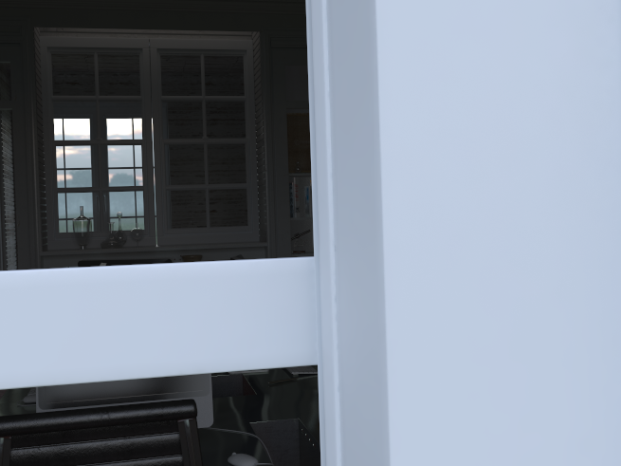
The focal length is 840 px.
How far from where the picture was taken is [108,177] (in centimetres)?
595

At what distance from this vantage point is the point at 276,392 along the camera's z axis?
126 inches

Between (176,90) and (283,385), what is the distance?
10.7 feet

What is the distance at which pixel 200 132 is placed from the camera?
607 cm

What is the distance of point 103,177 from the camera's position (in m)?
5.94

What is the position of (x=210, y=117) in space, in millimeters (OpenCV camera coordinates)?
(-719, -835, 6085)

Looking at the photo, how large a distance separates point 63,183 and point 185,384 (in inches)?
149

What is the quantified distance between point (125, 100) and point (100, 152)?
41 centimetres

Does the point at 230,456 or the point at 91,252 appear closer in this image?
the point at 230,456

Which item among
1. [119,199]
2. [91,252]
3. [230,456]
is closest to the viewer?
[230,456]

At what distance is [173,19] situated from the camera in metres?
5.67

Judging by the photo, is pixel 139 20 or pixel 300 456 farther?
pixel 139 20

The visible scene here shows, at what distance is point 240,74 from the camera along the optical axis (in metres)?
6.12

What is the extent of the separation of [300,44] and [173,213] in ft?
4.91

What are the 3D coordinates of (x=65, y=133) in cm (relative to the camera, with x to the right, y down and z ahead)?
(-169, -69, 589)

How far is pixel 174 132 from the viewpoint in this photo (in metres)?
6.04

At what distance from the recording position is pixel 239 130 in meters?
6.13

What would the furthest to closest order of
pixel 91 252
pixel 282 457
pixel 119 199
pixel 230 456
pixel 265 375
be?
pixel 119 199 > pixel 91 252 > pixel 265 375 > pixel 282 457 > pixel 230 456

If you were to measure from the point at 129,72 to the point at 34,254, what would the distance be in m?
1.44

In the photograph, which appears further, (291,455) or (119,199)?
(119,199)

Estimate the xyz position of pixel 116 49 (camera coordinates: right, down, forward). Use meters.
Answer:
(-1.36, -1.28, 5.93)

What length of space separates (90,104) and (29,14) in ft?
2.38

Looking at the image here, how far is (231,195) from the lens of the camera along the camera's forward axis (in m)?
6.13
